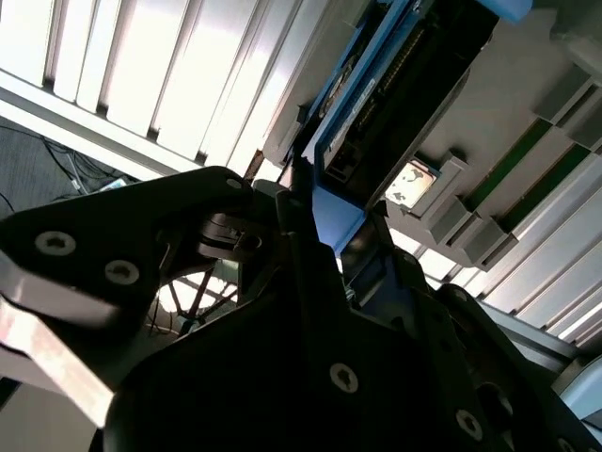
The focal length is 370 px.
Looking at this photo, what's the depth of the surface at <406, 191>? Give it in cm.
27.6 cm.

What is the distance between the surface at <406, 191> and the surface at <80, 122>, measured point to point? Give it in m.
0.252 m.

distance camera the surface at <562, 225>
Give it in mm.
304 mm.

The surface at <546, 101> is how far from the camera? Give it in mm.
246 mm.

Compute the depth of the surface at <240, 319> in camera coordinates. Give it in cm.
7.6 cm.

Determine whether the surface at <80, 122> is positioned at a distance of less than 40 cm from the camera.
Yes.

